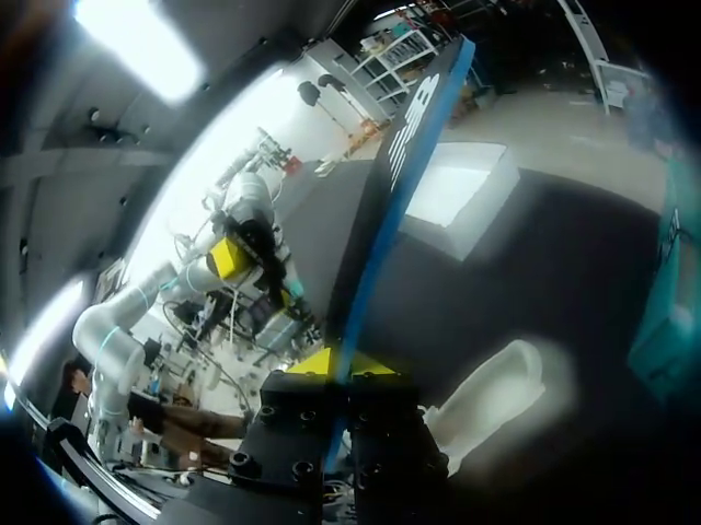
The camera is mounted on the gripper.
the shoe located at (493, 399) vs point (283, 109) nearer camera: shoe located at (493, 399)
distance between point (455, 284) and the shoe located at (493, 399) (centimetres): 25
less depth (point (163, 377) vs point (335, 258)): point (335, 258)
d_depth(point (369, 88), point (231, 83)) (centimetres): 88
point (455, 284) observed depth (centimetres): 42
